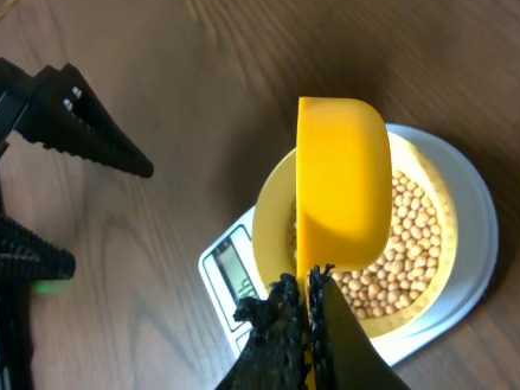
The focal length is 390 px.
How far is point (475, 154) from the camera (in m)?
0.271
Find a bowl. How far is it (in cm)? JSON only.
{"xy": [275, 206], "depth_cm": 24.7}
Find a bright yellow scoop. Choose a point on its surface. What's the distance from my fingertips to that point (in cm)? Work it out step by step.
Where the fingertips would meet: at (292, 315), depth ≈ 9.5 cm
Bright yellow scoop: at (342, 142), depth ≈ 12.4 cm
Forward = object depth − fingertip depth = 12.4 − 9.5 = 2.9 cm
Right of the fingertips ≈ 1.6 cm
Down from the fingertips ≈ -4.5 cm
Straight-line distance = √(forward² + right² + down²) = √(2.9² + 1.6² + (-4.5)²) = 5.6 cm
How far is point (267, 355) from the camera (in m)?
0.065
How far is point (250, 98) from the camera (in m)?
0.382
